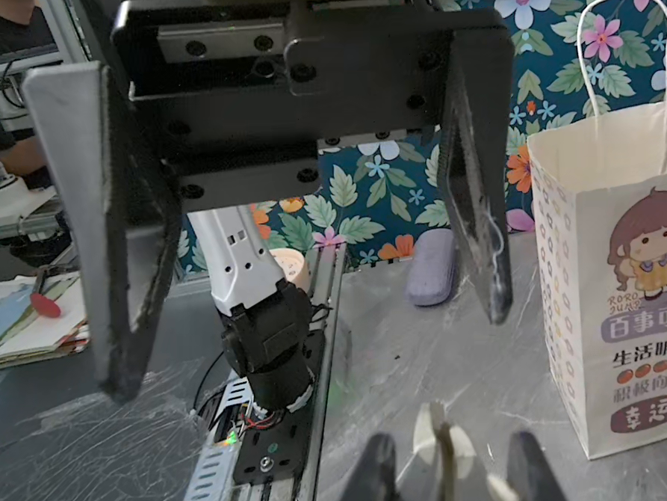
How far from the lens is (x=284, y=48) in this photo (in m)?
0.146

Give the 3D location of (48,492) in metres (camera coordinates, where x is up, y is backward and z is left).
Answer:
(-0.224, -0.630, 0.280)

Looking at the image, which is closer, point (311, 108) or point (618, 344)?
point (311, 108)

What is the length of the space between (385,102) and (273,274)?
418 millimetres

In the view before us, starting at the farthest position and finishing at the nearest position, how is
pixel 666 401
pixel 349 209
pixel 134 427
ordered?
1. pixel 349 209
2. pixel 134 427
3. pixel 666 401

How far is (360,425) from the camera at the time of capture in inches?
23.09

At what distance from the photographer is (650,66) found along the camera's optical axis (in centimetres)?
69.1

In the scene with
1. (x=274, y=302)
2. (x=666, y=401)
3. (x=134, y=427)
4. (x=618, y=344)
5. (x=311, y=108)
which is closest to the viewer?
(x=311, y=108)

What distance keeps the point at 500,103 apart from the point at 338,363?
56.9cm

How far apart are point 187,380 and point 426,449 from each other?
2.176ft

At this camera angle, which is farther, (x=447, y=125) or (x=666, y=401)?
(x=666, y=401)

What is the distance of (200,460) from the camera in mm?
602

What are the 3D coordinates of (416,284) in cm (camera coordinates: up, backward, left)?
(-4.3, -70.9, -12.2)

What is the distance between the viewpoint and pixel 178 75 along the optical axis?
16.9cm

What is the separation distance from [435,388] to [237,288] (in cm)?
24.6

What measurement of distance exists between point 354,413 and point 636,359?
0.315m

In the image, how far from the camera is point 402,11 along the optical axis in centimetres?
14.3

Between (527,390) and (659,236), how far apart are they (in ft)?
0.855

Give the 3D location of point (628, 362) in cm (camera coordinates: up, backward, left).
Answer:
(-8.9, -40.0, -25.0)

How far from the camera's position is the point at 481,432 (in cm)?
52.6

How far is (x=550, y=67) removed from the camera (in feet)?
2.328

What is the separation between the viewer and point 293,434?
1.916 ft

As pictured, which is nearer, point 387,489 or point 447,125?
point 387,489
